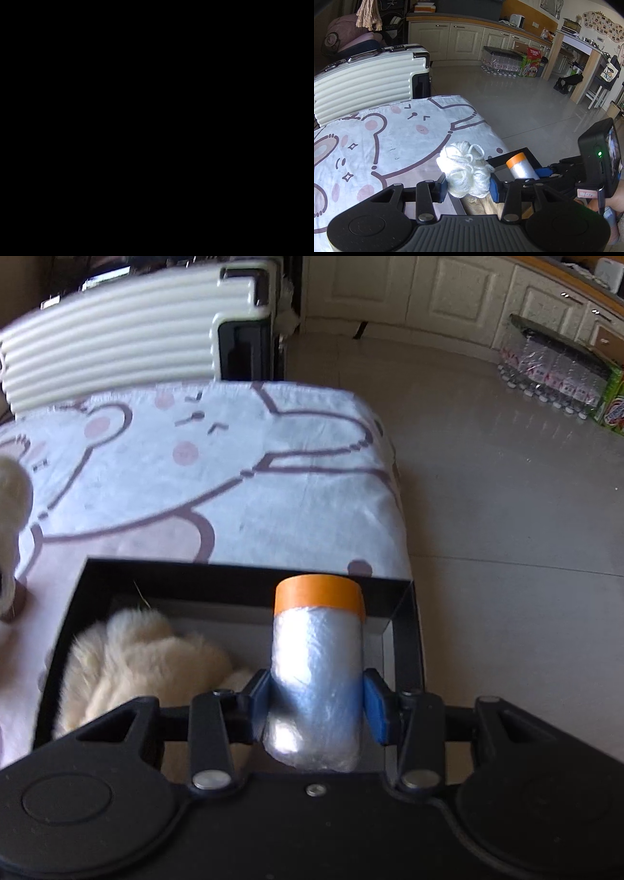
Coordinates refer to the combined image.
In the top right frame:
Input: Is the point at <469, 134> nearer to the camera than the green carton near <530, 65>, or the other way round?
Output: point at <469, 134>
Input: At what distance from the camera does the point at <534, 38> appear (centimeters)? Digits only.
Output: 134.5
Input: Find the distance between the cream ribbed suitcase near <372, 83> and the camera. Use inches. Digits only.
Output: 14.7
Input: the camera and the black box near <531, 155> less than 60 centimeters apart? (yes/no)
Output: yes
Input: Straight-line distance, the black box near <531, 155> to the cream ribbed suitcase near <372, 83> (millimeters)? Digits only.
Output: 521
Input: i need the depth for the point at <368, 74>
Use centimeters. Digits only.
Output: 34.8
